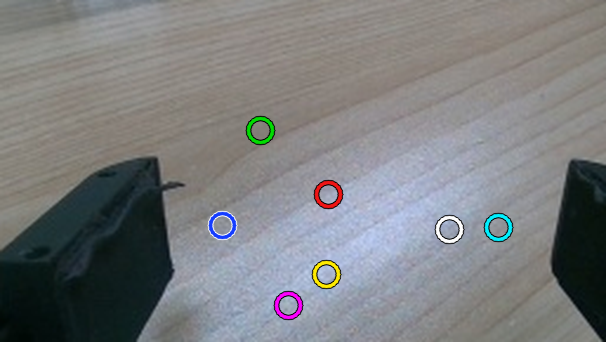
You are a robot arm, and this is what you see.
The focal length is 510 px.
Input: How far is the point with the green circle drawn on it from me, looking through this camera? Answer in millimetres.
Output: 154 millimeters
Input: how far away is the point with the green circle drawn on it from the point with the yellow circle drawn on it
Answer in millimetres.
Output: 48 millimeters
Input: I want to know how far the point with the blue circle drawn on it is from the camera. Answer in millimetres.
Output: 136 millimeters
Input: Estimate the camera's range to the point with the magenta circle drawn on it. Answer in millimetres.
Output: 126 millimeters
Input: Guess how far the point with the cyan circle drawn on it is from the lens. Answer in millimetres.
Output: 145 millimeters
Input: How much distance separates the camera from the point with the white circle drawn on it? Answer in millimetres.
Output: 143 millimeters
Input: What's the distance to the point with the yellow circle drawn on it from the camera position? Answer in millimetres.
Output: 131 millimeters
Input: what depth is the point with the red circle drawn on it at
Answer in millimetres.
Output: 145 millimeters
